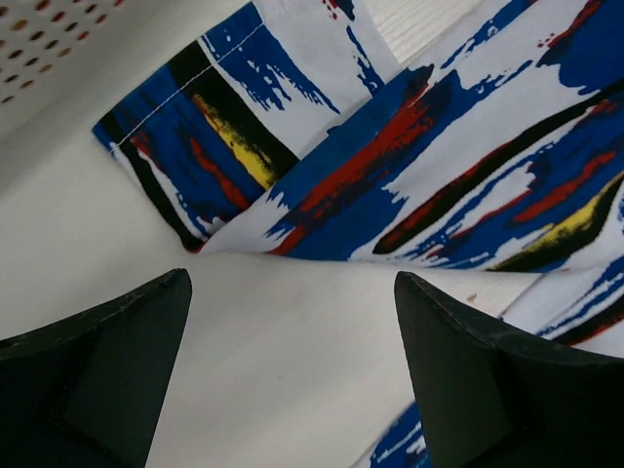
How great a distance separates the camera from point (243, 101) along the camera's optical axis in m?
0.20

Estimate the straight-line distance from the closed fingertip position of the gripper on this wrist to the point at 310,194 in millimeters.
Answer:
70

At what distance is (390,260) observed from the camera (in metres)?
0.22

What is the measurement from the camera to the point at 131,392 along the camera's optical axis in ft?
0.34

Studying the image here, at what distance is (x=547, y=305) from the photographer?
24.1 centimetres

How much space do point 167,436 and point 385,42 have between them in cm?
25.8

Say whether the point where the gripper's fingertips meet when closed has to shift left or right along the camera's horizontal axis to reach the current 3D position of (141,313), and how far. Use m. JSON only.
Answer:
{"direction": "left", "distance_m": 0.041}

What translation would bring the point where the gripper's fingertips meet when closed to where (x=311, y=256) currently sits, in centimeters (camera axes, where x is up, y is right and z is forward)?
(0.6, 0.9, 6.7)

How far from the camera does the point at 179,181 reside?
0.20m

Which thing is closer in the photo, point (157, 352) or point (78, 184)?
point (157, 352)

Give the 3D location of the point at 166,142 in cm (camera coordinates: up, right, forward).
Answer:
(4.9, -7.2, 19.8)

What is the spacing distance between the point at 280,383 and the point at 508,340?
0.17 meters

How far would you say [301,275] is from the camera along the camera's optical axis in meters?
0.22

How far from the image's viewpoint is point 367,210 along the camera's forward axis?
0.699 ft

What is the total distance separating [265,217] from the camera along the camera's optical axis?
0.680 ft

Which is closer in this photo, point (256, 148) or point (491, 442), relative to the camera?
point (491, 442)

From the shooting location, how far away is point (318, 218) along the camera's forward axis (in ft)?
0.69

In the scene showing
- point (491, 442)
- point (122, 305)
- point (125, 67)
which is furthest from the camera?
point (125, 67)

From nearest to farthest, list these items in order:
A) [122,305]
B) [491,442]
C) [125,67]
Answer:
1. [491,442]
2. [122,305]
3. [125,67]

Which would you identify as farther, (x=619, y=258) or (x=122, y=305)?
(x=619, y=258)

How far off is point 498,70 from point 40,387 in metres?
0.24

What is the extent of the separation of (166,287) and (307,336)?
0.12m

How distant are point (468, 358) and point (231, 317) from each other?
15.9cm

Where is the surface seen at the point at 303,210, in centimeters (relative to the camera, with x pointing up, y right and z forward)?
(1.5, 0.0, 20.8)

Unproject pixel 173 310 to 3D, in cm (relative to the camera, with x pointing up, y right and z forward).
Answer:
(-2.6, -4.6, 13.4)

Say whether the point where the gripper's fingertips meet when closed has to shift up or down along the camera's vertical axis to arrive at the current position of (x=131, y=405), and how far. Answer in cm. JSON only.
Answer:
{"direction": "down", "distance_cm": 2.9}

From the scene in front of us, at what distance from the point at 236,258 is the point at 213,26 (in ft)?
0.40
